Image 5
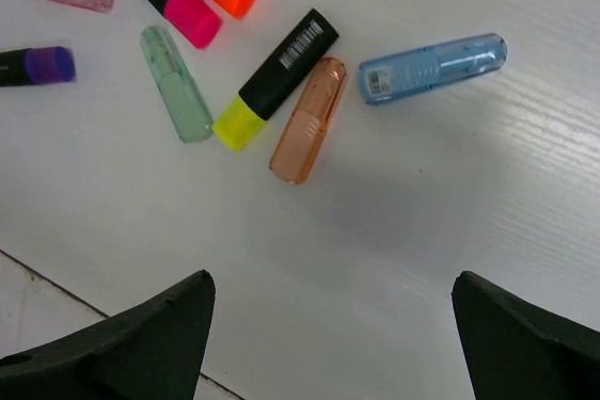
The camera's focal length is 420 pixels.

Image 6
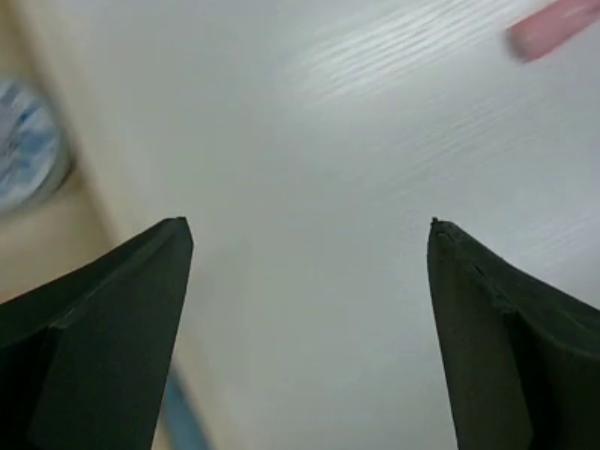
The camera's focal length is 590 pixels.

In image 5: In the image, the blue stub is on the right.
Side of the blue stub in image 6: left.
